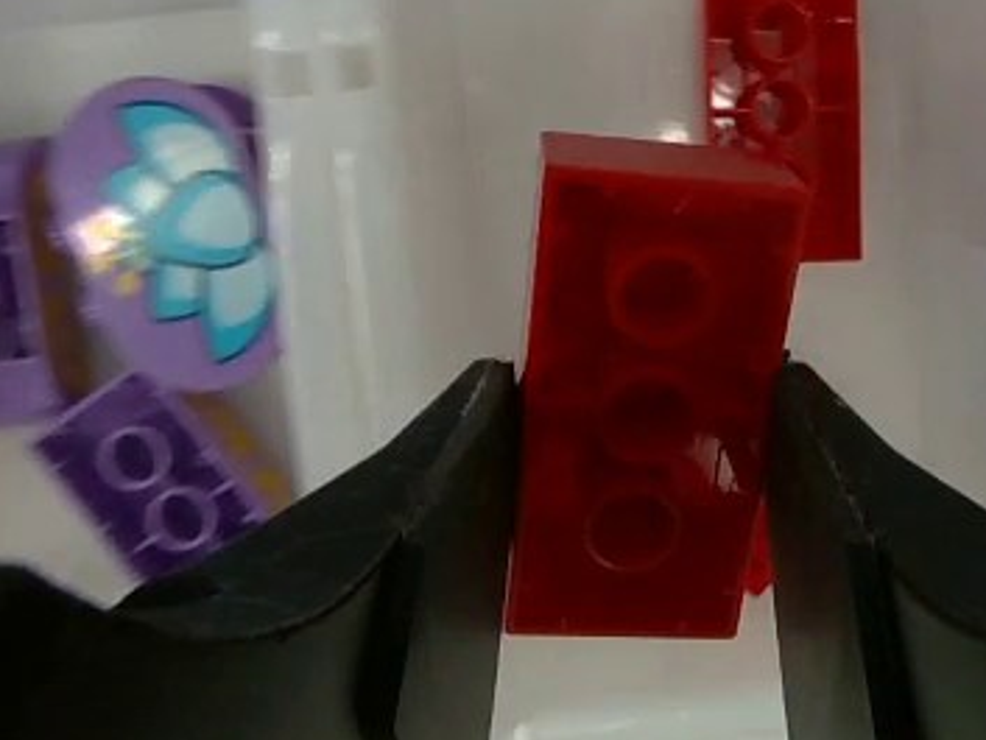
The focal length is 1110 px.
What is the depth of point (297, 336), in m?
0.173
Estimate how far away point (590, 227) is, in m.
0.125
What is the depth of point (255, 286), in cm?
21.6
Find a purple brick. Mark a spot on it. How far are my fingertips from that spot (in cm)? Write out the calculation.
Where the fingertips would meet: pixel (638, 387), depth ≈ 14.9 cm
Purple brick: pixel (129, 448), depth ≈ 22.6 cm
Forward = object depth - fingertip depth = 22.6 - 14.9 = 7.7 cm
Right of the fingertips ≈ -10.5 cm
Down from the fingertips ≈ 2.4 cm
Straight-line distance = sqrt(forward^2 + right^2 + down^2) = sqrt(7.7^2 + (-10.5)^2 + 2.4^2) = 13.2 cm
